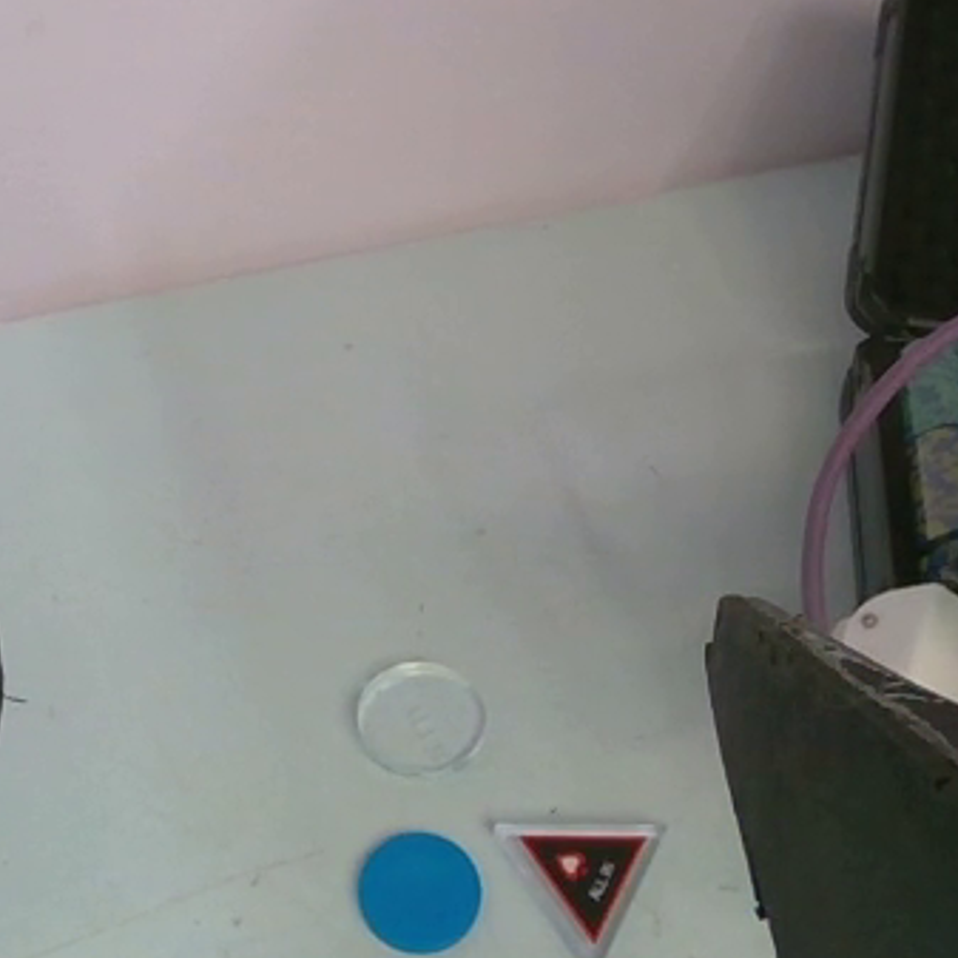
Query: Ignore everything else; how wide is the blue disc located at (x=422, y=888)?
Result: Approximately 49 mm.
